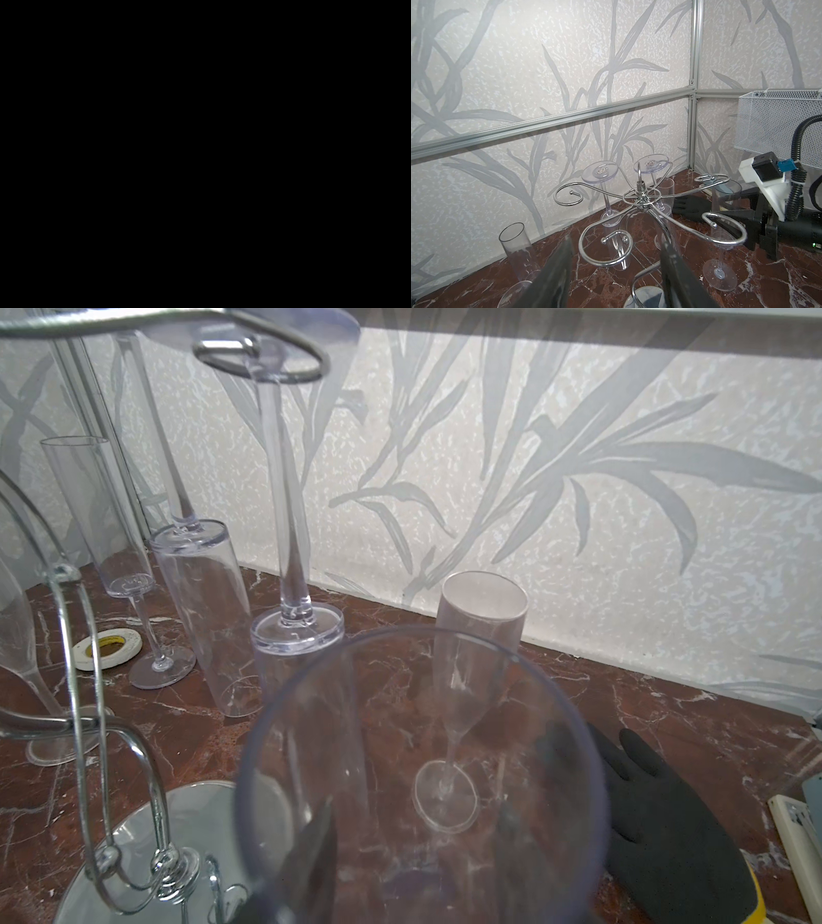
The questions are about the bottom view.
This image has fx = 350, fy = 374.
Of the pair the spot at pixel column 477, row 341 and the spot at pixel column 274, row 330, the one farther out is the spot at pixel column 477, row 341.
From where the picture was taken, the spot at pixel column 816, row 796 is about 30 centimeters away.
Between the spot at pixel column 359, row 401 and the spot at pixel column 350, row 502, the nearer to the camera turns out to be the spot at pixel column 359, row 401.
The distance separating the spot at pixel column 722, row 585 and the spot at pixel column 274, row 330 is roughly 56 centimeters.
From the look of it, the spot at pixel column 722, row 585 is 44 centimeters from the camera.
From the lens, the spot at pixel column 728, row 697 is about 46 centimeters away.
